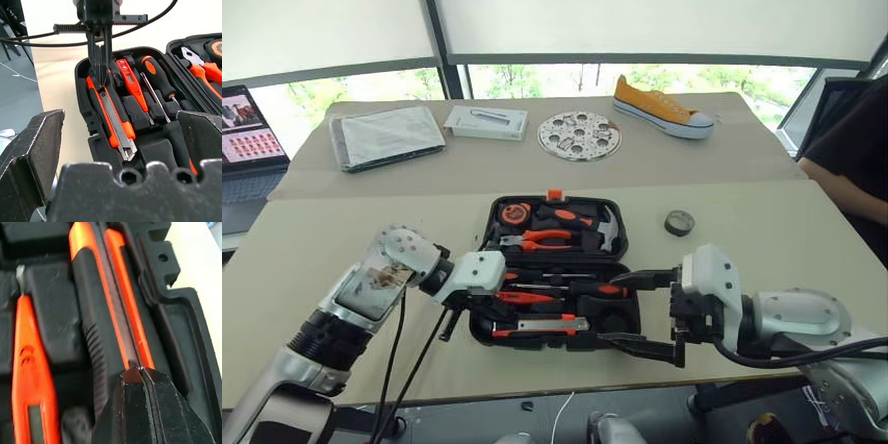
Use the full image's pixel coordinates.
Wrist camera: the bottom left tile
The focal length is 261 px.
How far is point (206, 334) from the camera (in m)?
0.11
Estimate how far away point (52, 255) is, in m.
0.14
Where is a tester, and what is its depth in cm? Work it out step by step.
Position in the image: (31, 402)
Edge pixels: (12, 408), (56, 404)
Apparent span = sqrt((56 - 12)^2 + (408 - 404)^2) = 44 px
True span ≈ 1.7 cm
Distance = focal length * true span / apparent span = 261 * 1.7 / 44 = 10.1 cm
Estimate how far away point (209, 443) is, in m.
0.06
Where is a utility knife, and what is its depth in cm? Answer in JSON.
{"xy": [107, 283], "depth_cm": 11.9}
